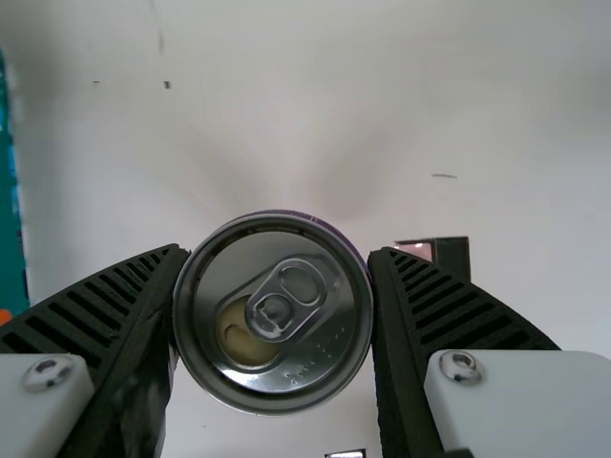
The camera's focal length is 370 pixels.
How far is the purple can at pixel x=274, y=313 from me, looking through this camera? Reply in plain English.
From where the picture was taken, the purple can at pixel x=274, y=313 is about 0.102m away.
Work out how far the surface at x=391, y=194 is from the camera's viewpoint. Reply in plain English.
Looking through the camera, the surface at x=391, y=194 is about 0.338m away.
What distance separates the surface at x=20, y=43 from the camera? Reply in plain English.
By my estimate, the surface at x=20, y=43 is 0.307m from the camera.
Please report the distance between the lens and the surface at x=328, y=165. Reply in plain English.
In camera coordinates, the surface at x=328, y=165 has a depth of 0.332m.
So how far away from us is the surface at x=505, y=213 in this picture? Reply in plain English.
Seen from the camera, the surface at x=505, y=213 lies at a depth of 0.348m.
